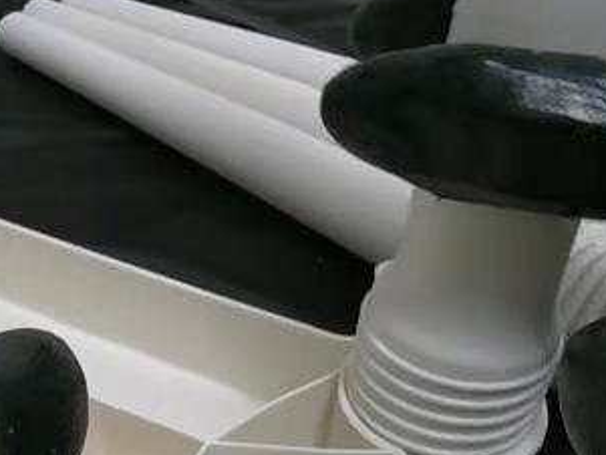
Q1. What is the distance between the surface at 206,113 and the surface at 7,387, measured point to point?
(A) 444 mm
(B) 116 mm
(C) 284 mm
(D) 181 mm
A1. C

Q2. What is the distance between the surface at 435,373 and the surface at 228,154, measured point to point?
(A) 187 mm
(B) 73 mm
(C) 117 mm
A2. A

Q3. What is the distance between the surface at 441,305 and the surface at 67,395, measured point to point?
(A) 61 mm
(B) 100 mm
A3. B

